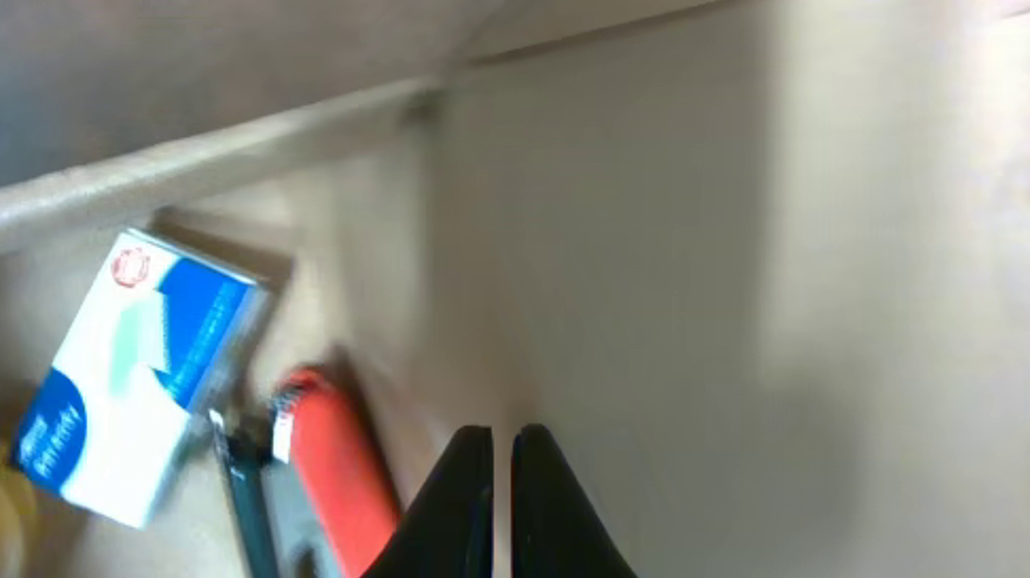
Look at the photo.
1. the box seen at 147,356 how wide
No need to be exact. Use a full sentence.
The width of the box seen at 147,356 is 0.03 m.
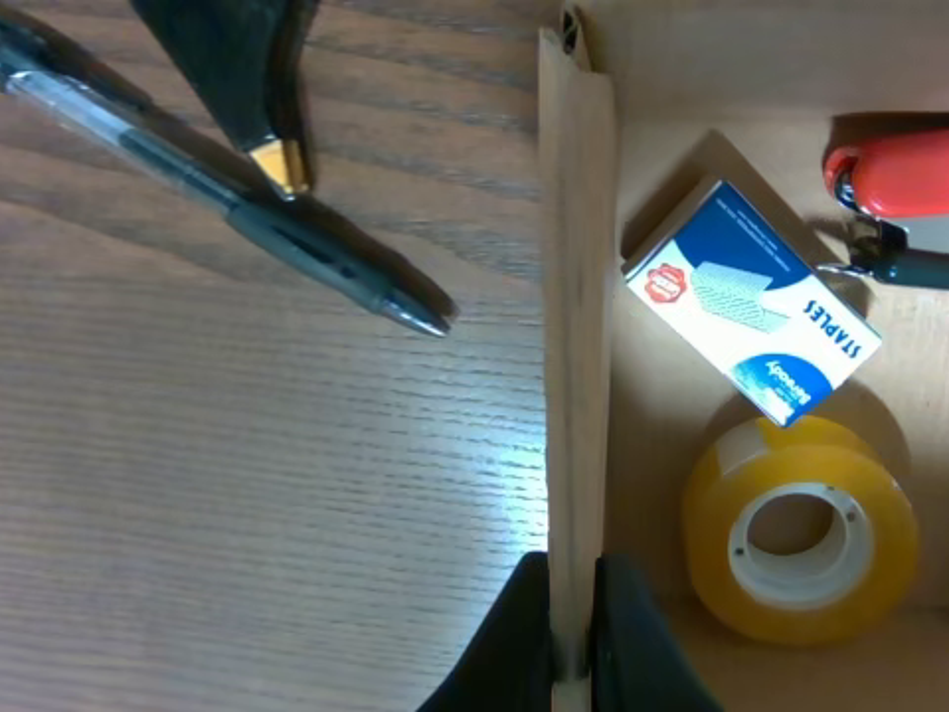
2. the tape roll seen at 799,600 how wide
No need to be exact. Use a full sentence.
The width of the tape roll seen at 799,600 is 0.05 m.
